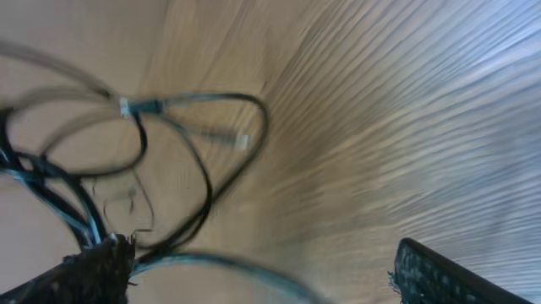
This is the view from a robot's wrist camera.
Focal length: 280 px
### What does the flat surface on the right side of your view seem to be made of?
Wood or wood-look material

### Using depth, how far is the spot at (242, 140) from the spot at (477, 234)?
~294 millimetres

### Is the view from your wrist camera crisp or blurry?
Mostly blurry

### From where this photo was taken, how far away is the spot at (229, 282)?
It's 537 millimetres away.

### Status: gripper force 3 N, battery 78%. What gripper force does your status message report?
3 N

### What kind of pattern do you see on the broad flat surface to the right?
Streaky wood grain lines

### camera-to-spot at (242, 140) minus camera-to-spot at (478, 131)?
Around 212 millimetres deeper.

